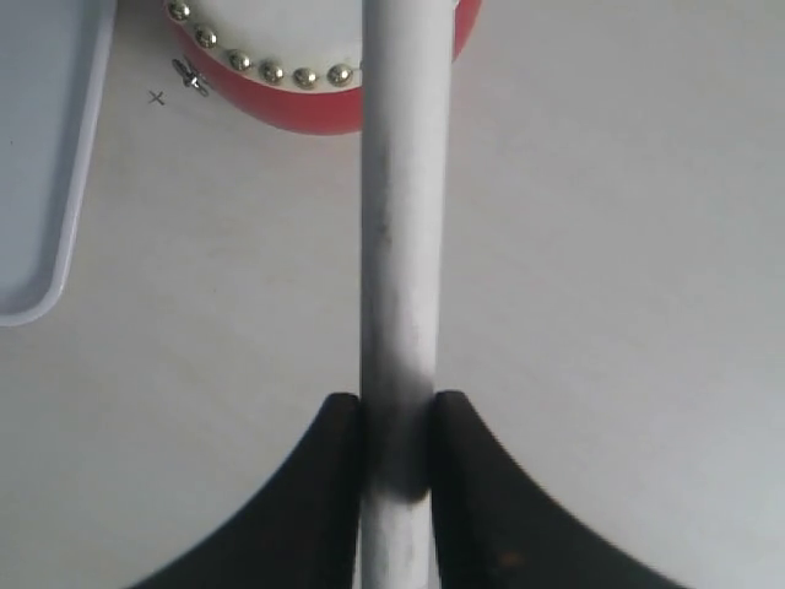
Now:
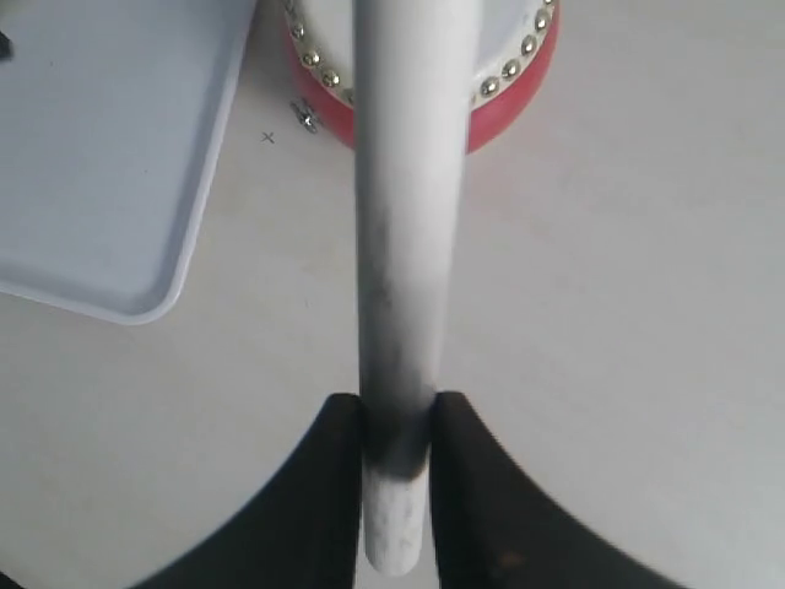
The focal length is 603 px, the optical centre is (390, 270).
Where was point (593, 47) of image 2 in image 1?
out of view
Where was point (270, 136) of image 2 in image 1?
[159, 96]
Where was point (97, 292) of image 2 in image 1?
out of view
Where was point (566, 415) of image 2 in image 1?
[503, 397]
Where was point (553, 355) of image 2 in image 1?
[489, 335]
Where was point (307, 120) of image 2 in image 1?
[193, 81]
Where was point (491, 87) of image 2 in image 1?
hidden
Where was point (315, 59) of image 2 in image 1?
[185, 12]
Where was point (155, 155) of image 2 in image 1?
[19, 122]
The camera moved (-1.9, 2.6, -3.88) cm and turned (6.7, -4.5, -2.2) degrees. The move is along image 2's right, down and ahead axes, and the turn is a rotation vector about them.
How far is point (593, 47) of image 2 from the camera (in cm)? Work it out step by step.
In image 1: out of view, so can't triangulate
Estimated depth ≈ 36.1 cm
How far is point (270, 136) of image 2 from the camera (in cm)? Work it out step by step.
In image 1: (159, 96)
Lens distortion: small
Corrected for the turn = (159, 96) rotated by (-6.7, 4.5, 2.2) degrees = (222, 166)
Parallax in x = 222 - 270 = -48 px
Pixels from centre = 222 - 390 = -168 px
Depth = (focal length * move right - pixels from centre * move ahead) / parallax = (603 * (-1.9) - (-168) * (-3.88)) / (-48) = (-1145.7 - 651.84) / (-48) = -1797.54 / (-48) = 37.4 cm
